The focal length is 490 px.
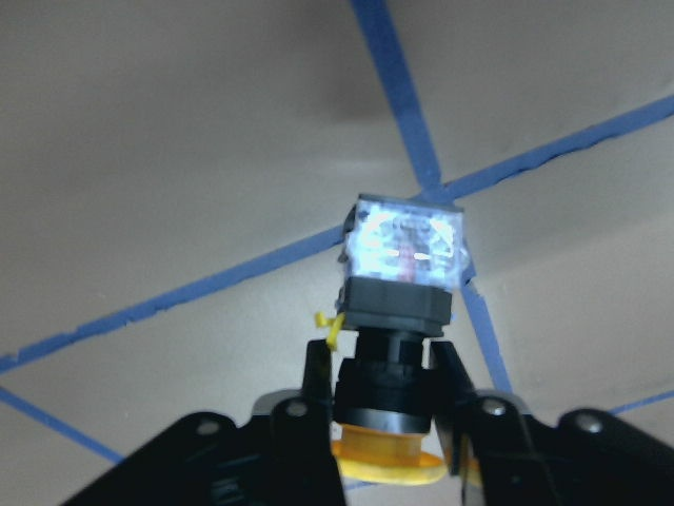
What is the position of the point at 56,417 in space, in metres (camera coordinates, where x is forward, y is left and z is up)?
(0.270, 0.159, -0.092)

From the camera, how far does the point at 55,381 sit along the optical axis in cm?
25.0

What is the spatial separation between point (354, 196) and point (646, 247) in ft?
0.489

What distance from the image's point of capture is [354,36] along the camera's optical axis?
0.156 meters

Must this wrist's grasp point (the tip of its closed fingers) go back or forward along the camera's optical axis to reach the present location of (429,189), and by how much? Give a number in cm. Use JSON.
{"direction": "forward", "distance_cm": 3.9}

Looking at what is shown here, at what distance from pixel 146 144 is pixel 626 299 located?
24.6 centimetres

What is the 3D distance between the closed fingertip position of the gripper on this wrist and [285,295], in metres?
0.082

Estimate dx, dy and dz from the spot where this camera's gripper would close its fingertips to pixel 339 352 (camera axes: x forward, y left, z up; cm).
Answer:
(3.9, 1.4, -0.2)

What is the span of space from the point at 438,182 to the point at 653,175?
0.095 metres

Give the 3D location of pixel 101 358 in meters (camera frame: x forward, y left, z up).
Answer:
(0.242, 0.120, -0.053)

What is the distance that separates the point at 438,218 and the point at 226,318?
0.427 feet

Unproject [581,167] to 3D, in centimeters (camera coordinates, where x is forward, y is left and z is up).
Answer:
(20.1, -9.7, 3.4)

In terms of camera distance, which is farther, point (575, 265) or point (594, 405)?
point (594, 405)

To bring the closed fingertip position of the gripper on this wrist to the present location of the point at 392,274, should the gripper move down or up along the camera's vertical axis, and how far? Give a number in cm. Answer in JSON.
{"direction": "up", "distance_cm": 3.2}

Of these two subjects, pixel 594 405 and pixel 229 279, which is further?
pixel 594 405

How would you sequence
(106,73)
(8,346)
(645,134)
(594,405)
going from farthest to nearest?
(594,405), (8,346), (645,134), (106,73)

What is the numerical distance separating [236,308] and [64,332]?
79 mm

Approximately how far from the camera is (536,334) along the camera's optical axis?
0.273 meters

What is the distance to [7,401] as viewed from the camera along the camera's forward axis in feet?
0.835

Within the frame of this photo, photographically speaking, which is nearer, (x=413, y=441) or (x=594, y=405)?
(x=413, y=441)

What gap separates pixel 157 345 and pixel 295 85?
0.147 metres

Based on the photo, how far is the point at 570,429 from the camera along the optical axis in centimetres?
10.4

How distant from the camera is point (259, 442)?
101 mm

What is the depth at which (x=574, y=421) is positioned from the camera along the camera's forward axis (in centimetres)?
10.6

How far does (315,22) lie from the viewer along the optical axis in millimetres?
152

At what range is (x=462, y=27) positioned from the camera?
0.159 meters

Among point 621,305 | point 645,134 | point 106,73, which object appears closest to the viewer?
point 106,73
